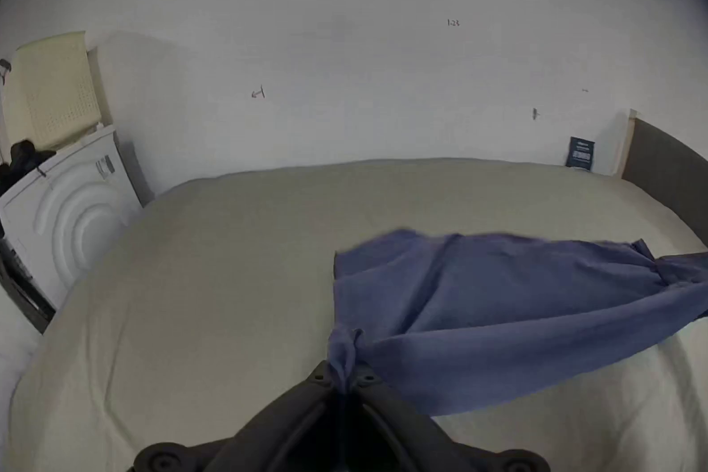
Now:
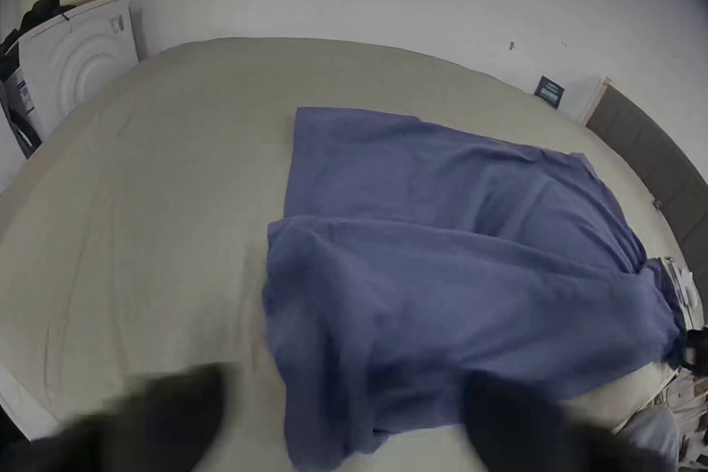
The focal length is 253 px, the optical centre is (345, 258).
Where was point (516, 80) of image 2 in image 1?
[545, 154]
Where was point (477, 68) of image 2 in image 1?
[502, 153]
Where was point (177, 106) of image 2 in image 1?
[154, 367]
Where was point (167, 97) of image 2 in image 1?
[145, 334]
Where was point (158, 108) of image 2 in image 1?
[137, 359]
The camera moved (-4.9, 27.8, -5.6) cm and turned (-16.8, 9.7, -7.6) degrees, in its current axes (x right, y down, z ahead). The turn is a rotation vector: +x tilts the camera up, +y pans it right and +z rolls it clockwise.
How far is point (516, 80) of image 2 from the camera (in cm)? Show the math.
Match in image 1: (545, 154)
Lens distortion: too large to triangulate
Depth by eye ≈ 79.2 cm
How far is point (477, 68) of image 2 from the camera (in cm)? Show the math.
Match in image 1: (502, 153)
Lens distortion: too large to triangulate
Depth by eye ≈ 78.7 cm
